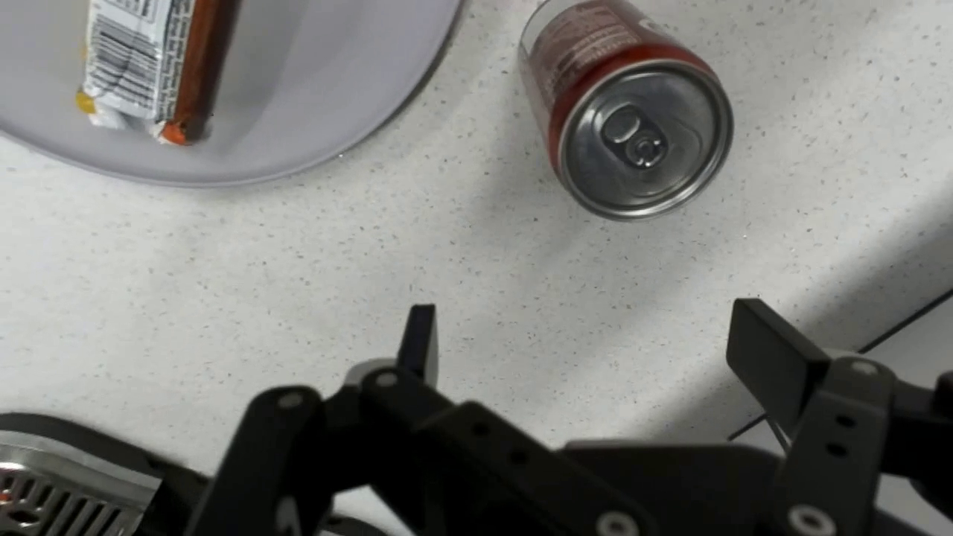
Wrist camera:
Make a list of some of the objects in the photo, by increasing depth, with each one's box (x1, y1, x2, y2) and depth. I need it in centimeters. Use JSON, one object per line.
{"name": "red soda can", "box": [519, 0, 733, 220], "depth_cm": 16.3}
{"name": "snack bar wrapper", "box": [76, 0, 238, 145], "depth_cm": 21.6}
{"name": "gray plate", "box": [0, 0, 459, 186], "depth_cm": 24.8}

